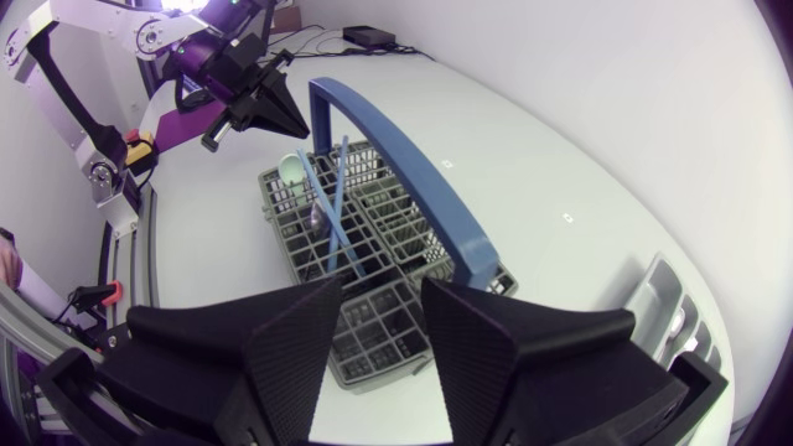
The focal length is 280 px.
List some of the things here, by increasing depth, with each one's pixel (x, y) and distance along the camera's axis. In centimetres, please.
blue plastic utensil: [333, 216]; 22.4 cm
metal spoon: [319, 221]; 22.8 cm
brown cardboard box: [286, 19]; 172.6 cm

